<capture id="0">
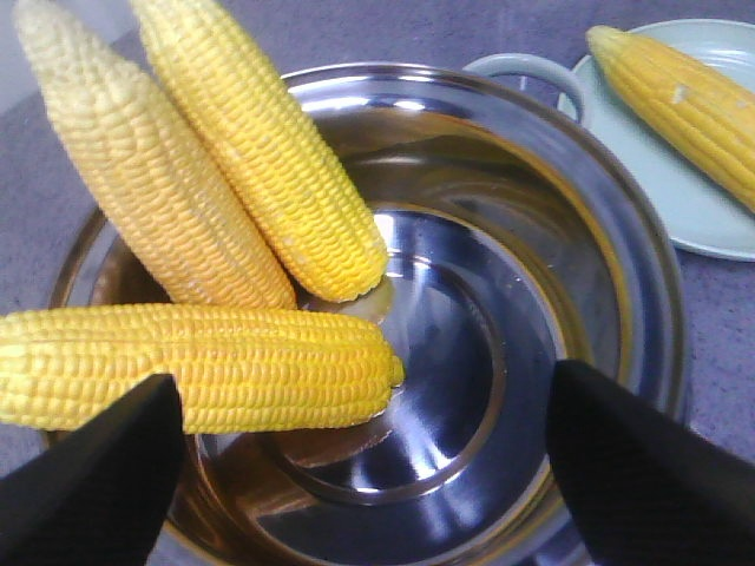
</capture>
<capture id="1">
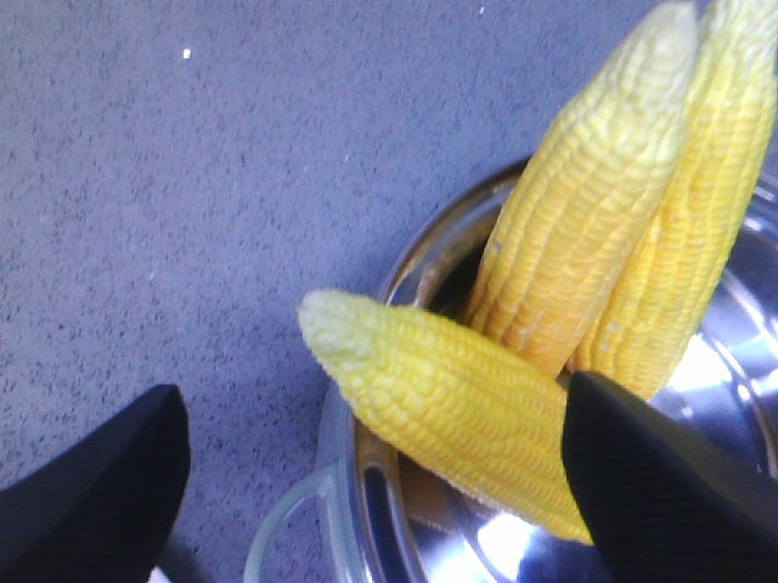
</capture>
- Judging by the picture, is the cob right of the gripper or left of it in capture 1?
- Right
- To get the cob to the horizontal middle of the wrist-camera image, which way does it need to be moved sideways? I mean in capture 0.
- Right
